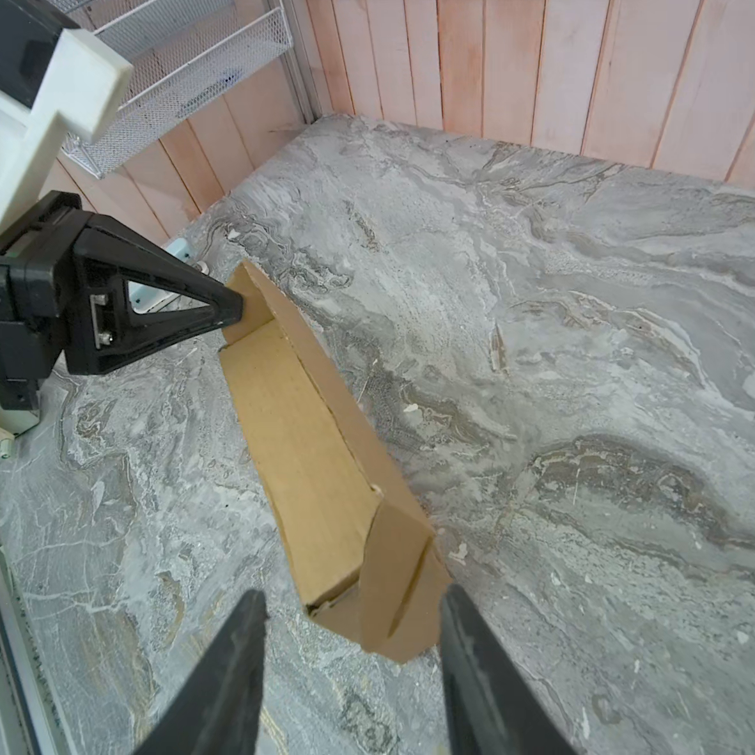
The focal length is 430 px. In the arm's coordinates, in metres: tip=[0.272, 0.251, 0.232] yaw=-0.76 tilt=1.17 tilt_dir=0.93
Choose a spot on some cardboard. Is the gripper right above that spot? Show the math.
Cardboard: at (370, 574)
Spot straight below the gripper: (450, 702)
Error right in the picture ≈ -0.013 m
Error up in the picture ≈ 0.025 m
Picture right, in the arm's axes = (cos(yaw), sin(yaw)) = (cos(-0.76), sin(-0.76)) = (0.725, -0.689)
Picture up, in the arm's axes = (-sin(yaw), cos(yaw)) = (0.689, 0.725)
Move = error right * picture right + error up * picture up = -0.013 * (0.725, -0.689) + 0.025 * (0.689, 0.725) = (0.008, 0.027) m
New position = tip + move = (0.272, 0.251) + (0.008, 0.027) = (0.280, 0.278) m
Distance to move = sqrt(0.008^2 + 0.027^2) = 0.028 m
Lined up (within 0.02 m)? 0.028 >= 0.02, so no
